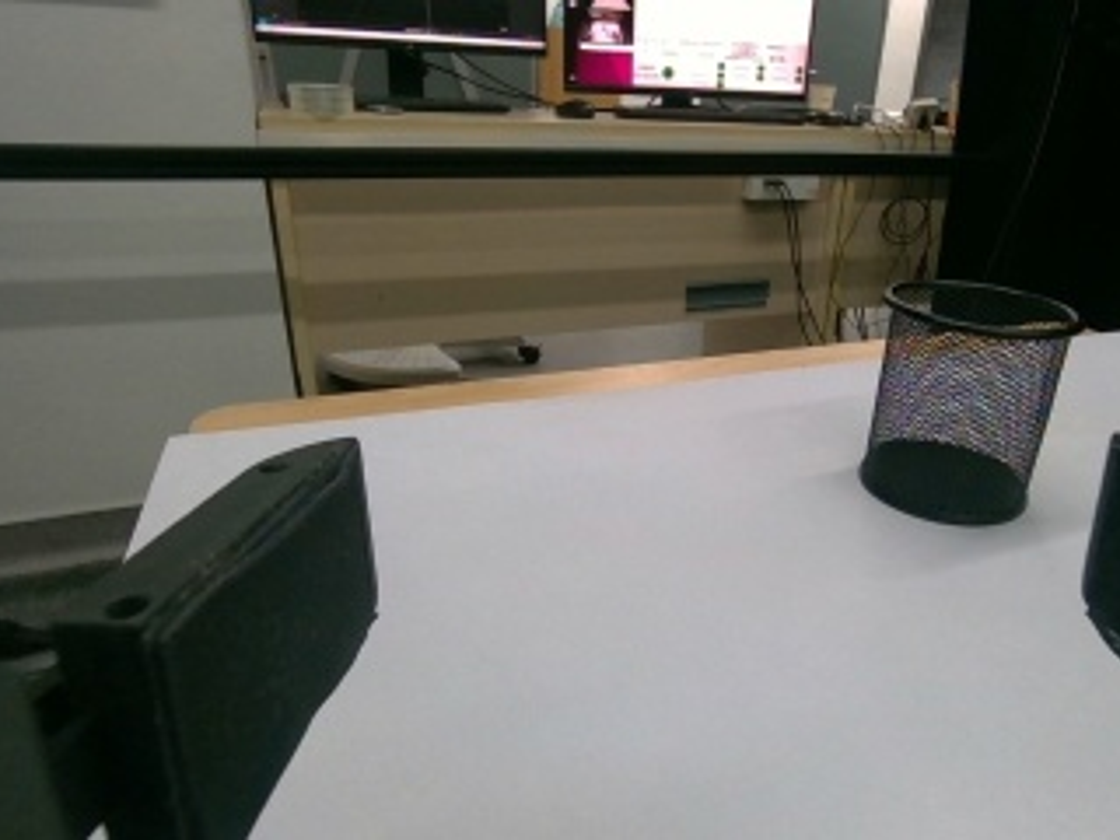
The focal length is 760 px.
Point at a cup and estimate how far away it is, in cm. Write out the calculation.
Position in the image: (974, 334)
Edge pixels: (879, 389), (1048, 416)
Span in pixels = sqrt((1048 - 879)**2 + (416 - 389)**2) = 171 px
True span ~ 7.6 cm
Depth = focal length * true span / span in pixels = 760 * 7.6 / 171 = 33.8 cm
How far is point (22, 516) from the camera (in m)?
1.305
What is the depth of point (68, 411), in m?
1.266
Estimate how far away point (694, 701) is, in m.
0.248
